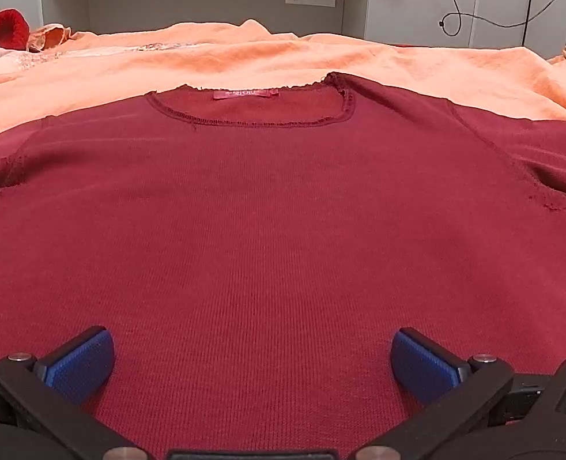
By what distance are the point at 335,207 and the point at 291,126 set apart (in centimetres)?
11.1

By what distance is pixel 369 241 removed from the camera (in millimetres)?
215

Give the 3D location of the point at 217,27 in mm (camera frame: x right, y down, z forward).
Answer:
(-175, -552, 1085)

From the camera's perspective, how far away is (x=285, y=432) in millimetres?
130

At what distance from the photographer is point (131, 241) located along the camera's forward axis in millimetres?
204

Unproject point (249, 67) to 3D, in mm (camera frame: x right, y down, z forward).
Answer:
(-37, -185, 471)

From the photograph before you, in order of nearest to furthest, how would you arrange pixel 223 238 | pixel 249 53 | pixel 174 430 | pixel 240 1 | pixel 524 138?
pixel 174 430, pixel 223 238, pixel 524 138, pixel 249 53, pixel 240 1

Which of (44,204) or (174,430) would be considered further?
(44,204)

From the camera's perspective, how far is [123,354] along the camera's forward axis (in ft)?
0.492

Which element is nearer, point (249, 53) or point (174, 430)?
point (174, 430)

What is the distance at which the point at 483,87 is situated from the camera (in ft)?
1.582

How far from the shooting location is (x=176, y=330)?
16.2 centimetres

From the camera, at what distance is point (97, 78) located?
0.416 m

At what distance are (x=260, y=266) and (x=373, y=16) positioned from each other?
1709 millimetres

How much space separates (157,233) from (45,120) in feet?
0.690

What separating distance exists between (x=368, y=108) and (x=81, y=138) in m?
0.238

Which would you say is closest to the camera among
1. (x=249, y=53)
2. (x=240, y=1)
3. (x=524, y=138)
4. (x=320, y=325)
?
(x=320, y=325)

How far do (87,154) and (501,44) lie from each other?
6.367ft

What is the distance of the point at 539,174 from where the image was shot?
28.3cm

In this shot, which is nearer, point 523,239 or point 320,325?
point 320,325

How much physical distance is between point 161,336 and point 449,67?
1.758ft

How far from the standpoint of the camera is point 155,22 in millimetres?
2027

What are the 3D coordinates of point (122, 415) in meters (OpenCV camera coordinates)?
(-0.053, 0.062, 0.129)
